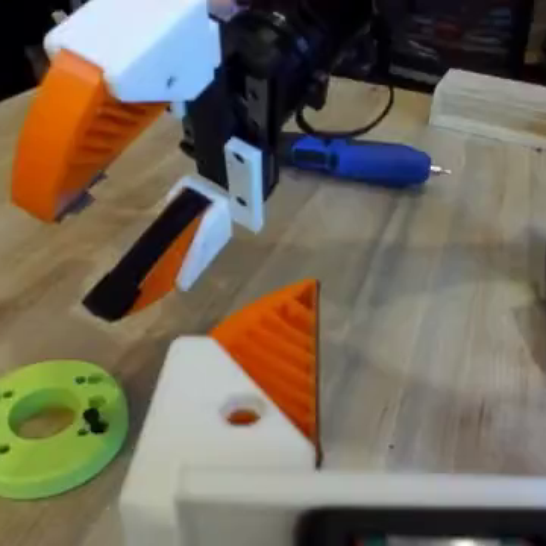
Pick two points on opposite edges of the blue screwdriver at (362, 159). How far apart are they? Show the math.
Real size ≈ 4.2 cm
Opposite edges: (360, 181), (364, 141)
Size in pixels = √((364 - 360)² + (181 - 141)²) = 40 px
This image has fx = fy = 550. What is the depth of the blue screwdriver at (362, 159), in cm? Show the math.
Depth = focal length × real size / size in pixels = 550 × 4.2 / 40 = 57.8 cm
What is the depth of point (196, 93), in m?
0.25
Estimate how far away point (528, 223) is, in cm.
58.3
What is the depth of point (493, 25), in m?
1.60
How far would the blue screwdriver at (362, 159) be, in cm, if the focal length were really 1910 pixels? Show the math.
Depth = focal length × real size / size in pixels = 1910 × 4.2 / 40 = 200.6 cm
